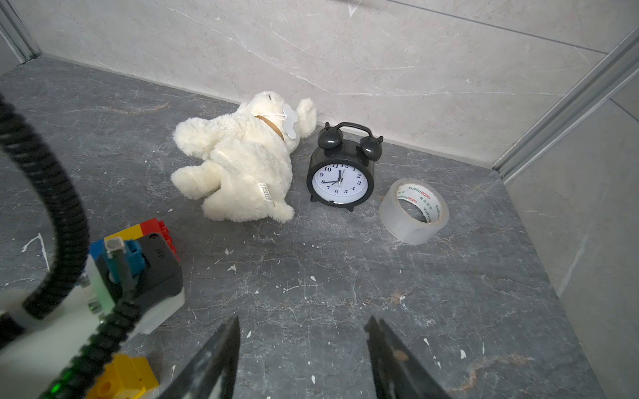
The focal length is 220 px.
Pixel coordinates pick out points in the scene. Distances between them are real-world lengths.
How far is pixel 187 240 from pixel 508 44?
23.40 inches

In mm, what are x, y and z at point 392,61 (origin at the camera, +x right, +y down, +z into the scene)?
(161, -247, 424)

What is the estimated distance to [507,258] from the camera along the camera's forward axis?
1.244 feet

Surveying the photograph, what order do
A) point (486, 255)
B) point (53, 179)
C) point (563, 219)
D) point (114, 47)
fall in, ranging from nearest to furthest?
point (53, 179)
point (486, 255)
point (563, 219)
point (114, 47)

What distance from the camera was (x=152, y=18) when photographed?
0.448 m

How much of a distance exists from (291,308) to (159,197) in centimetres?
25.3

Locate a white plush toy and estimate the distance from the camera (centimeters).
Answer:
[242,165], 25.5 centimeters

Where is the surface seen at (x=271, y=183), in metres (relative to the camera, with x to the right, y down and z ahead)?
(-0.046, -0.020, 0.283)

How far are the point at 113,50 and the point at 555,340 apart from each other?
37.49 inches

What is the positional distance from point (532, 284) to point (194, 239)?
52.8cm

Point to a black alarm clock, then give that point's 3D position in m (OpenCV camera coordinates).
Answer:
(340,173), at (0.046, -0.035, 0.316)

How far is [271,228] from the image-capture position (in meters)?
0.341

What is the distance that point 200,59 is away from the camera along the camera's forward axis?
0.488 m

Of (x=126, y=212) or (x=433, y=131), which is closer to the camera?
(x=126, y=212)

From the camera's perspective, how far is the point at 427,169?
0.478m

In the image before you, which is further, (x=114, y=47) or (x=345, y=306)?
(x=114, y=47)

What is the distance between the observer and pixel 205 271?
0.961ft

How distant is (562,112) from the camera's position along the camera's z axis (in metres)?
0.422

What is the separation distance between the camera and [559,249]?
40.8 centimetres
